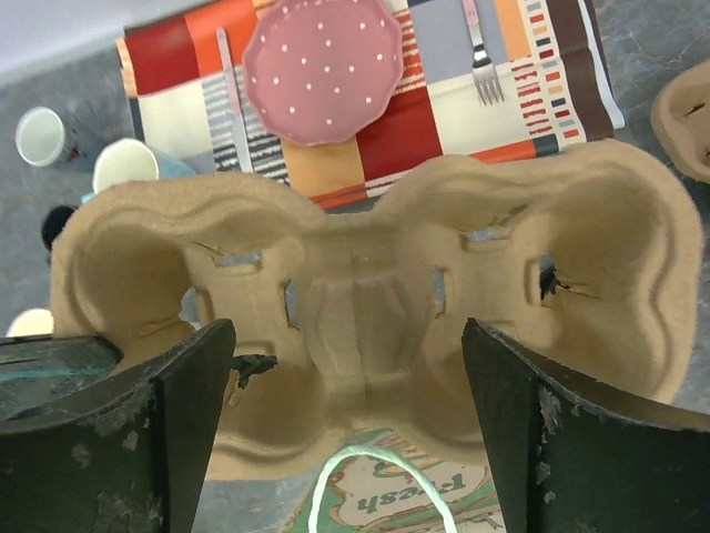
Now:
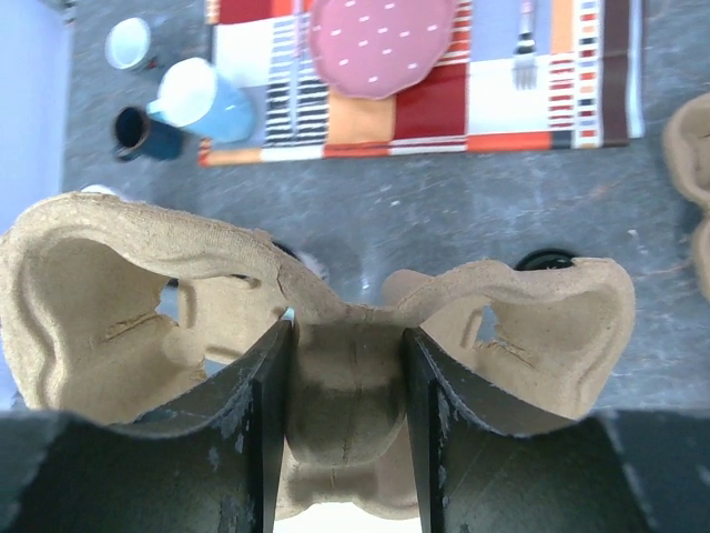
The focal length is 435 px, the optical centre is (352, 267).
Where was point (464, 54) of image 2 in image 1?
[419, 78]
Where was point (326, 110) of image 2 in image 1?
[283, 164]
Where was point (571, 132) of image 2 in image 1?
[553, 136]
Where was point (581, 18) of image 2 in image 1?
[531, 20]
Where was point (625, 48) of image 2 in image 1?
[583, 41]
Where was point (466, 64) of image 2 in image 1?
[424, 88]
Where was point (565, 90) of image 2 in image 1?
[534, 94]
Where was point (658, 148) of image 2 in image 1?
[645, 134]
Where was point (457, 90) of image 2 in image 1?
[422, 116]
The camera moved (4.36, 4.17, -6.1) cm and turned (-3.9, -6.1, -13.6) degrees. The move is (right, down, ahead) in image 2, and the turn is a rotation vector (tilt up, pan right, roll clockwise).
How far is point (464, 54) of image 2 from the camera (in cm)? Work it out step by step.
In image 1: (419, 78)
Lens distortion: small
With the camera's turn undone = (419, 78) rotated by (3.9, 6.1, 13.6) degrees = (519, 64)
Parallax in x = 519 − 464 = 55 px
Pixels from centre = 519 − 352 = 167 px
Depth = (focal length × move right − pixels from centre × move ahead) / parallax = (435 × 4.36 − 167 × (-6.1)) / 55 = (1896.6 − (-1018.7)) / 55 = 2915.3 / 55 = 53.0 cm
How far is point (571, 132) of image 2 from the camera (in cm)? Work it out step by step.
In image 1: (553, 136)
Lens distortion: small
With the camera's turn undone = (553, 136) rotated by (3.9, 6.1, 13.6) degrees = (649, 155)
Parallax in x = 649 − 571 = 78 px
Pixels from centre = 649 − 352 = 297 px
Depth = (focal length × move right − pixels from centre × move ahead) / parallax = (435 × 4.36 − 297 × (-6.1)) / 78 = (1896.6 − (-1811.7)) / 78 = 3708.3 / 78 = 47.5 cm
